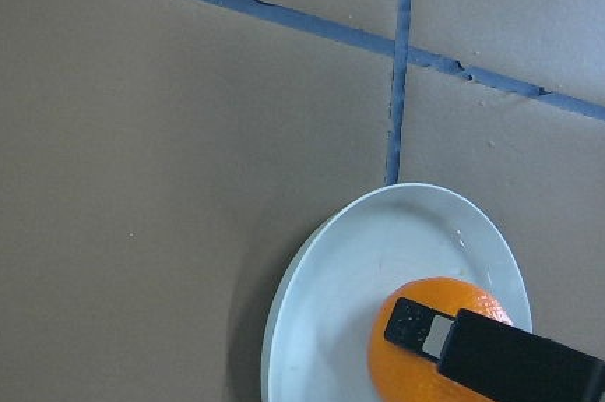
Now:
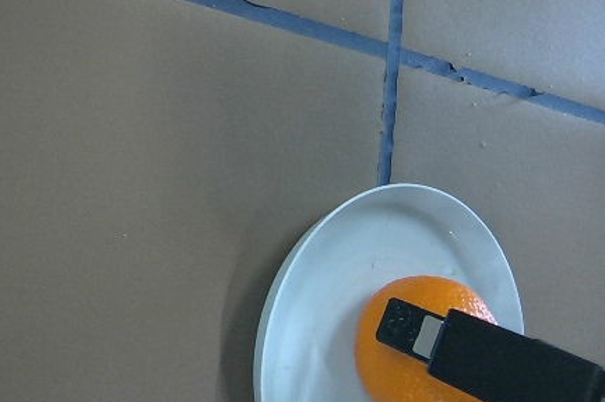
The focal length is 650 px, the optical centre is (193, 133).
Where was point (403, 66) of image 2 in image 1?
[411, 64]
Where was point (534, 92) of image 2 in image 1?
[542, 91]
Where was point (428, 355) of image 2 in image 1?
[438, 355]
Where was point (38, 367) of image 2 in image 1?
[44, 367]
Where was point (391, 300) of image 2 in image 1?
[400, 300]
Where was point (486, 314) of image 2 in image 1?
[497, 314]
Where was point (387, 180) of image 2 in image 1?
[395, 179]
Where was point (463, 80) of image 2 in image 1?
[471, 78]
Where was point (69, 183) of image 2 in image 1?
[75, 182]
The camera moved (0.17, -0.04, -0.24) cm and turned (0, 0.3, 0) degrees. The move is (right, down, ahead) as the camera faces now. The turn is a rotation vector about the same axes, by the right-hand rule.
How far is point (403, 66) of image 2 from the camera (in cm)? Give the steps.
Same point in image 1: (411, 64)
Lens distortion: small
With the camera's turn undone = (411, 64) rotated by (0, -0.3, 0) degrees = (407, 64)
Disparity in x = 407 - 403 = 4 px, too small to triangulate
Estimated depth ≈ 38.5 cm
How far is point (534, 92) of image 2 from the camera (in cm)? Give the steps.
Same point in image 1: (542, 91)
Lens distortion: small
With the camera's turn undone = (542, 91) rotated by (0, -0.3, 0) degrees = (538, 91)
Disparity in x = 538 - 534 = 4 px, too small to triangulate
Estimated depth ≈ 44.1 cm
